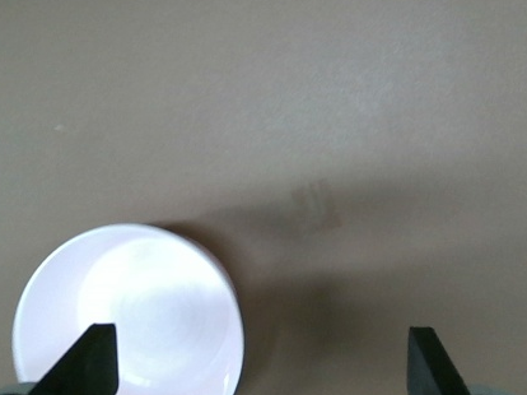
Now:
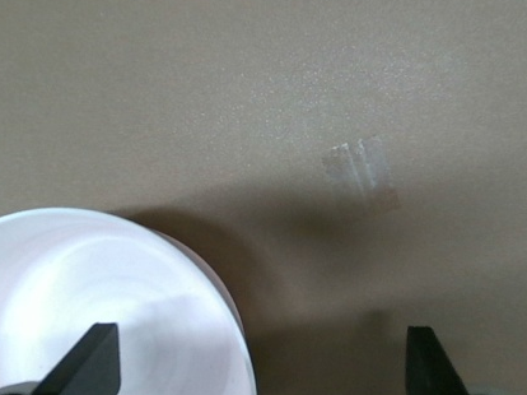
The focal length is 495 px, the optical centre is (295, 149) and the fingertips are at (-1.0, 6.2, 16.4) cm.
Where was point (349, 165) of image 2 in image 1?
[308, 198]
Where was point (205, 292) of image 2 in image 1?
[213, 273]
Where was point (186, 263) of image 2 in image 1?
[201, 255]
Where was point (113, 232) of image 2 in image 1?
[153, 236]
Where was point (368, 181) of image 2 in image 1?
[320, 209]
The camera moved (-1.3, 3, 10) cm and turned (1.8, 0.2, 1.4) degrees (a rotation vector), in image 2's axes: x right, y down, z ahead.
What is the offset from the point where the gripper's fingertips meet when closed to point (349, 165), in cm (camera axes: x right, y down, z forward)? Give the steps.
Match in image 1: (308, 198)
Lens distortion: small
Corrected for the turn = (308, 198) rotated by (-1.8, -0.2, -1.4) degrees = (308, 213)
Parallax in y = 213 - 165 = 48 px
Pixels from centre = 213 - 149 = 64 px
Depth = (focal length * move down - pixels from centre * move ahead) / parallax = (495 * 3 - 64 * 10) / 48 = (1485 - 640) / 48 = 845 / 48 = 17.6 cm
Right of the camera = (x - centre x) * depth / focal length = (349 - 295) * 17.6 / 495 = 1.9 cm
Down from the camera = (y - centre y) * depth / focal length = (165 - 149) * 17.6 / 495 = 0.6 cm
From the fingertips = (right, down, depth) - fingertips = (1.9, 0.6, 17.6) - (-1.0, 6.2, 16.4) = (2.9, -5.6, 1.2) cm
Between the fingers? no
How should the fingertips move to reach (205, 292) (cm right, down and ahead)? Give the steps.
Match in image 1: (213, 273)
Lens distortion: small, but there's too little parallax to triangulate reliably
Depth ~ 18.4 cm
Right of the camera = (x - centre x) * depth / focal length = (205 - 295) * 18.4 / 495 = -3.3 cm
Down from the camera = (y - centre y) * depth / focal length = (292 - 149) * 18.4 / 495 = 5.3 cm
From the fingertips = (right, down, depth) - fingertips = (-3.3, 5.3, 18.4) - (-1.0, 6.2, 16.4) = (-2.3, -0.9, 2.0) cm
Between the fingers? no
